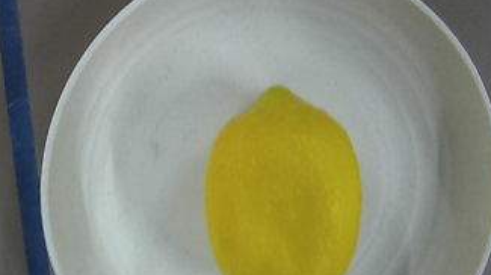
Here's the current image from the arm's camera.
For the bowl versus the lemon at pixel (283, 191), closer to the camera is the lemon.
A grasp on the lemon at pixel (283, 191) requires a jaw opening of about seven centimetres.
